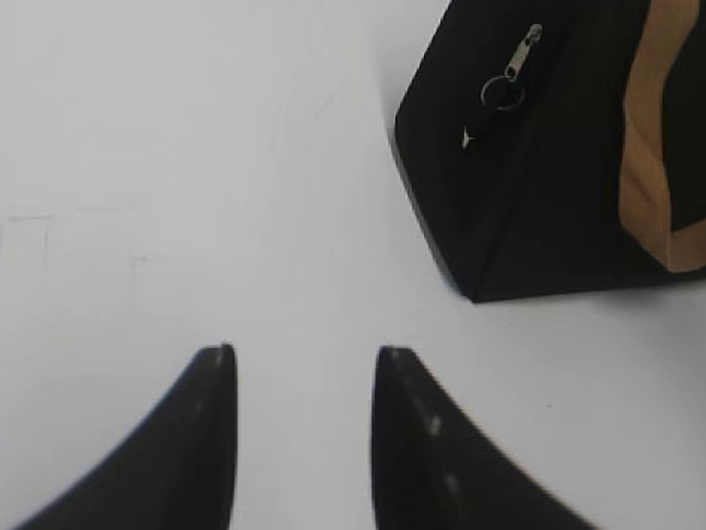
Q1. How far does the TCP still need to travel forward to reach the level of the zipper seen at column 515, row 69?
A1. Around 26.2 cm forward.

Q2. Quick one: is the zipper seen at column 515, row 69 leftward of the tool tip? Write 1 for yes and 0 for no.
A2. 0

